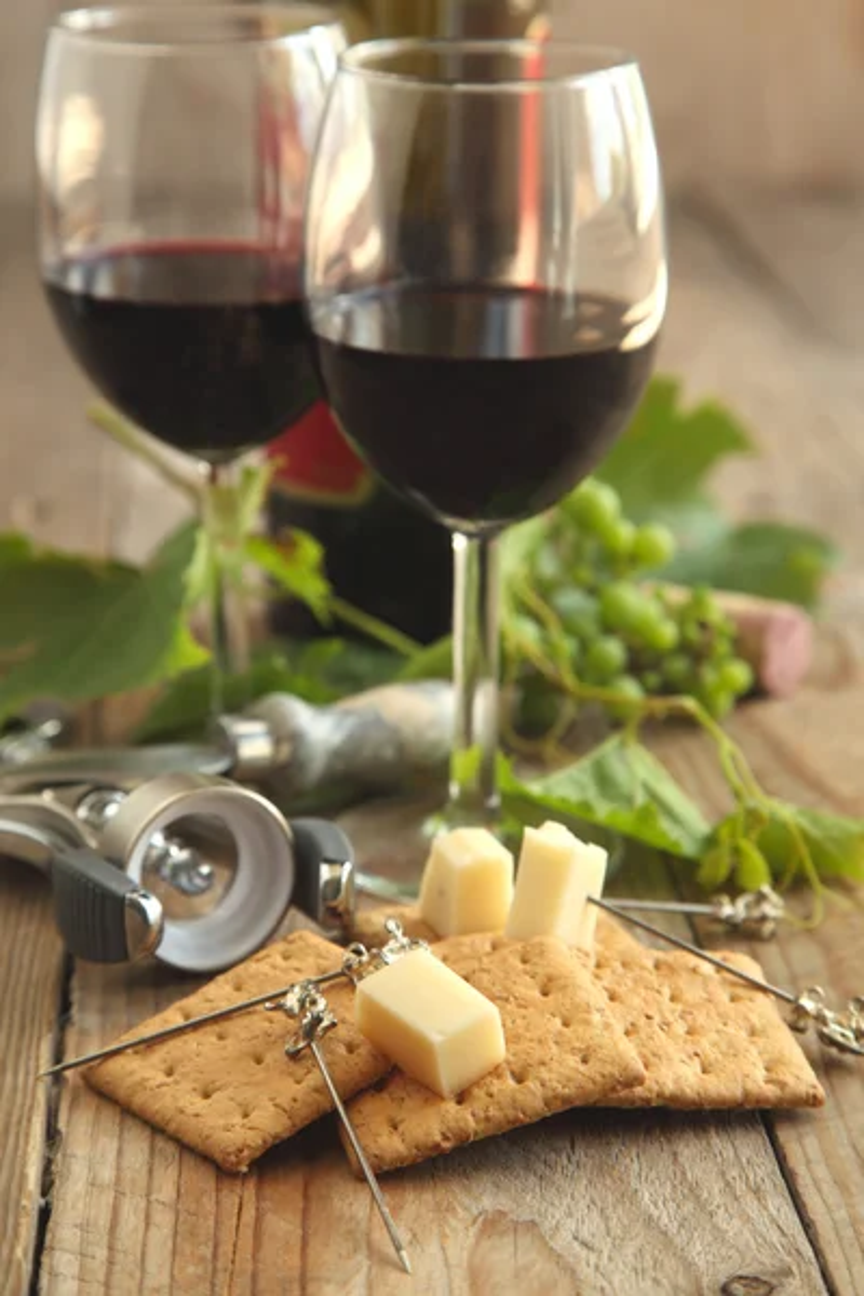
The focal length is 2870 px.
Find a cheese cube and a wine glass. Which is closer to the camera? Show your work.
Cheese cube: pixel (430, 1022), depth ≈ 55.4 cm
Wine glass: pixel (487, 299), depth ≈ 63.8 cm
Depths: 55.4 < 63.8
Closer to the camera: cheese cube
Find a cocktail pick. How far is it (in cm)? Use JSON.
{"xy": [273, 996], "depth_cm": 58.9}
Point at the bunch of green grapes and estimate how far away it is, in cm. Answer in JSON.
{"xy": [625, 612], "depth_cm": 76.3}
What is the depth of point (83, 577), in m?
0.768
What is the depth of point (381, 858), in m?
0.696
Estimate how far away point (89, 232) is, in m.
0.709
